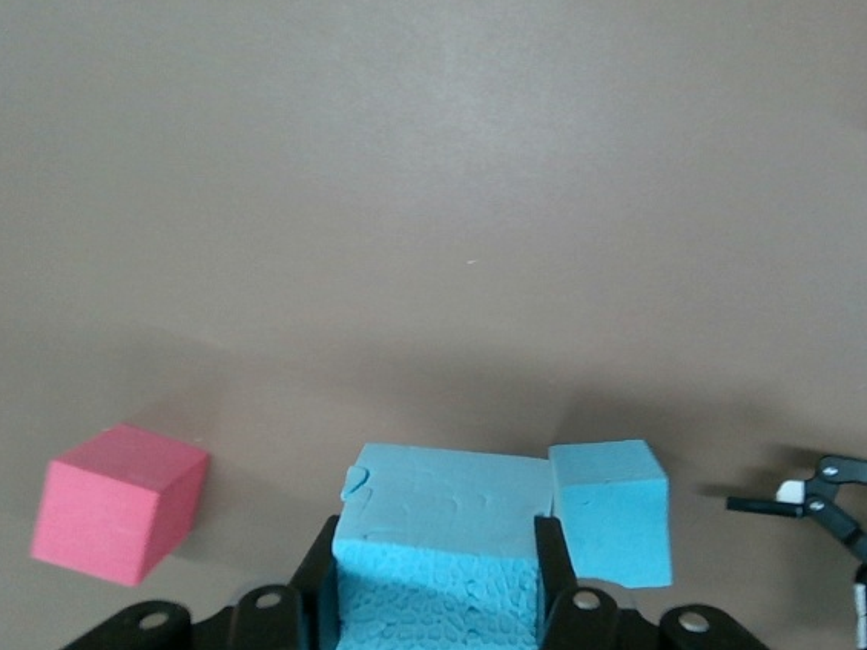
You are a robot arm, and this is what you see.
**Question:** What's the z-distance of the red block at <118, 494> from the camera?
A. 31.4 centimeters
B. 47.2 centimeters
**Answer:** A

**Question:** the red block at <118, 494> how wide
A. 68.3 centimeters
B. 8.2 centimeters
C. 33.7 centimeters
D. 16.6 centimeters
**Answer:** B

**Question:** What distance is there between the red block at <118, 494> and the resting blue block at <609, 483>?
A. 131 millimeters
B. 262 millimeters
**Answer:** B

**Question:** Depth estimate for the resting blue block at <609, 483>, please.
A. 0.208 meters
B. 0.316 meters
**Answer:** B

